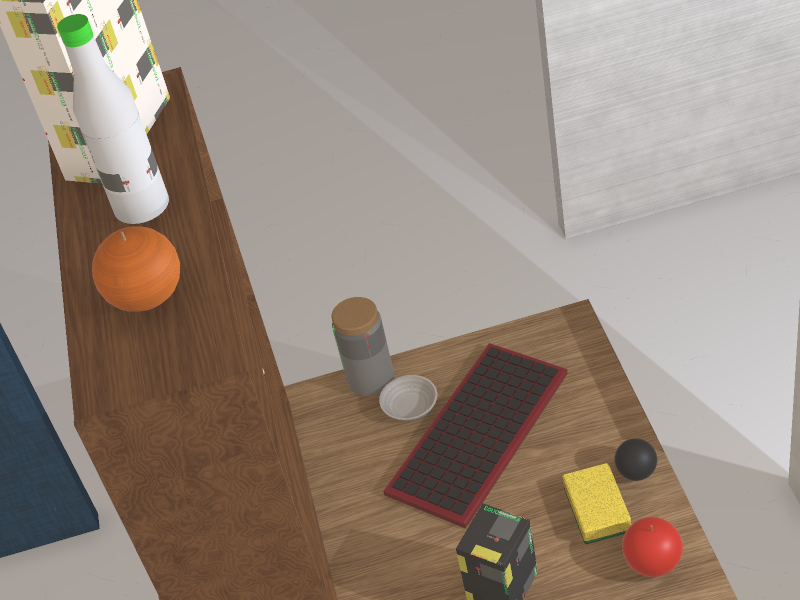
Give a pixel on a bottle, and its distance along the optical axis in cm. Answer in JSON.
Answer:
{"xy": [112, 128], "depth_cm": 139.4}

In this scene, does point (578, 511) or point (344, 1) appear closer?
point (578, 511)

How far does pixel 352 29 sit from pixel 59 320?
121.7 centimetres

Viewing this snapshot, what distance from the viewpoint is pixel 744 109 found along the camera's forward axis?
10.009 ft

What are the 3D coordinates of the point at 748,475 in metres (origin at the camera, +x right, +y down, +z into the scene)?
(0.656, 0.330, 2.662)

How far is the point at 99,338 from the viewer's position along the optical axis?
136.7cm

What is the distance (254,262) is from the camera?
3297 millimetres

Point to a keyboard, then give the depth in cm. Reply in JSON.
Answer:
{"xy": [475, 435], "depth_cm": 197.9}

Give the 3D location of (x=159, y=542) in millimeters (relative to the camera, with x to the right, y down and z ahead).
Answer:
(-243, 245, 1431)

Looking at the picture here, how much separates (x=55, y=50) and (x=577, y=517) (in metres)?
0.90

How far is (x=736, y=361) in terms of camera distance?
2862 mm

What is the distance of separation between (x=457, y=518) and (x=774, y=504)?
0.95 metres

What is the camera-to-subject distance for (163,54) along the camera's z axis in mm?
3968

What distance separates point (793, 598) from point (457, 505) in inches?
34.12

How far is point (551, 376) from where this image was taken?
80.10 inches

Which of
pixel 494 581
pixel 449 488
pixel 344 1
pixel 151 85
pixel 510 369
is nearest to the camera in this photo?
pixel 151 85

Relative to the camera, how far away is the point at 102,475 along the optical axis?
134.5 cm

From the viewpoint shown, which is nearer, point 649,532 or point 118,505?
point 118,505

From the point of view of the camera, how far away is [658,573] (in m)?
1.76
